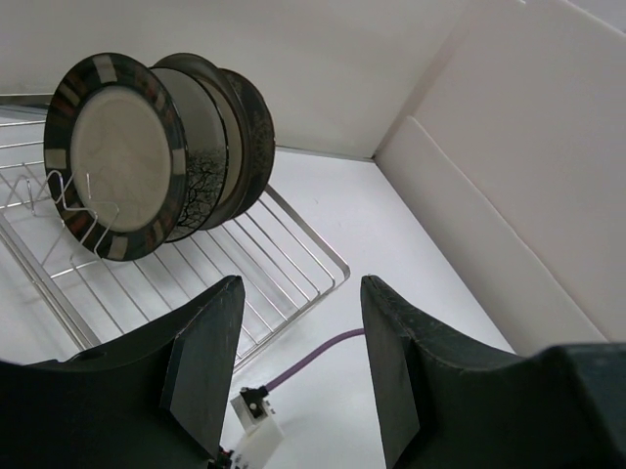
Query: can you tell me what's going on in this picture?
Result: a black two-fingered gripper is in front of a wire rack holding several dark-rimmed plates on a white surface, with a purple cable nearby.
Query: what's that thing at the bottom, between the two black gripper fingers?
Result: it's a whitish connector-like piece with a black part and a purple cable coming off it.
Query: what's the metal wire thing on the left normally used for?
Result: it's normally used to hold dishes upright while they dry or are stored.
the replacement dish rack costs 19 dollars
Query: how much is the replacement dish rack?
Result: the replacement dish rack costs 19 dollars.
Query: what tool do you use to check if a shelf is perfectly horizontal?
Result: a spirit level
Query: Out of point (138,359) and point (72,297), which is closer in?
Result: point (138,359)
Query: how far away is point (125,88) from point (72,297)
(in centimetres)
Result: 23.3
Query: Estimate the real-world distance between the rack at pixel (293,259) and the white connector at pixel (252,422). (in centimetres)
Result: 33.9
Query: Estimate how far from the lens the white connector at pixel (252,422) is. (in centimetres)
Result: 32.2
